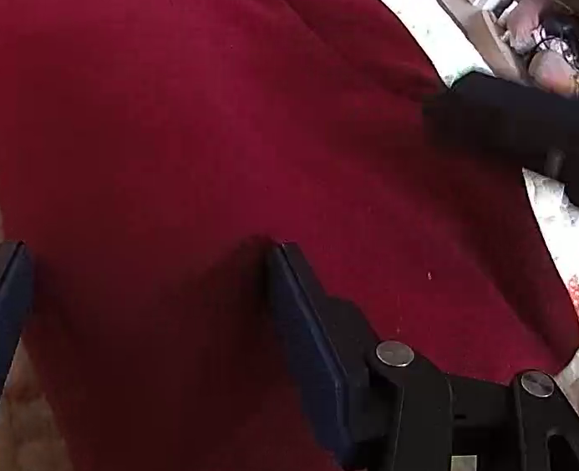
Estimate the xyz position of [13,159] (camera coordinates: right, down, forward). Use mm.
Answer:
(-81, -21, 135)

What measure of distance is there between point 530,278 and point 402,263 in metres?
0.06

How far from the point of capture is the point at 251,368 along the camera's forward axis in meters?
0.12

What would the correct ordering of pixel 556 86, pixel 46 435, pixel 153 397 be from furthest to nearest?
pixel 556 86
pixel 46 435
pixel 153 397

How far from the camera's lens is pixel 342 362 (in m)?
0.09

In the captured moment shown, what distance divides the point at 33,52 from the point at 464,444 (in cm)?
16.0

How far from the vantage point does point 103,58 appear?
14.3 cm

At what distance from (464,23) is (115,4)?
1635mm

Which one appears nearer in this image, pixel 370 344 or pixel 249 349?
pixel 370 344

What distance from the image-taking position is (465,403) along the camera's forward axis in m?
0.08

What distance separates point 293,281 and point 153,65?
0.274 ft

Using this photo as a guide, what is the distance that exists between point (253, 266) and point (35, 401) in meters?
0.08

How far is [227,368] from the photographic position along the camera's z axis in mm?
121

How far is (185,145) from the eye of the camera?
13.8 centimetres

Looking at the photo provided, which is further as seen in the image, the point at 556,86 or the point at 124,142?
the point at 556,86

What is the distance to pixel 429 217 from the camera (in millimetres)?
168

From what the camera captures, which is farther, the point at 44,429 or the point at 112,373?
the point at 44,429

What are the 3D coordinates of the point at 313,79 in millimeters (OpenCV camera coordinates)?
(10, -54, 177)

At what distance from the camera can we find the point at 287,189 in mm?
148

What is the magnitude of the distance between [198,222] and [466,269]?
3.59 inches

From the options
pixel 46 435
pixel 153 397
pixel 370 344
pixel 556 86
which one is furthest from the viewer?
pixel 556 86

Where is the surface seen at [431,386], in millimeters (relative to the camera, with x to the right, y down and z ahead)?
(25, 25, 82)

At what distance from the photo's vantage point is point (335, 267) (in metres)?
0.14
